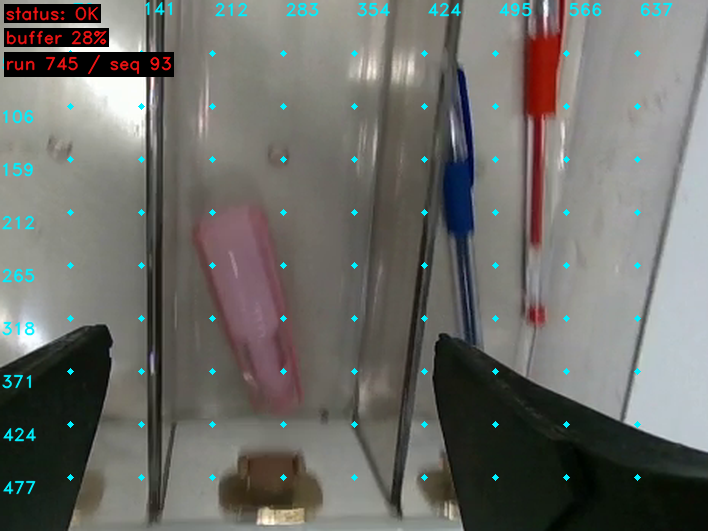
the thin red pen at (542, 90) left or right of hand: right
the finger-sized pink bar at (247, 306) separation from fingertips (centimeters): 7.8
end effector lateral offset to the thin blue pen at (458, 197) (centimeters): 6.9 right
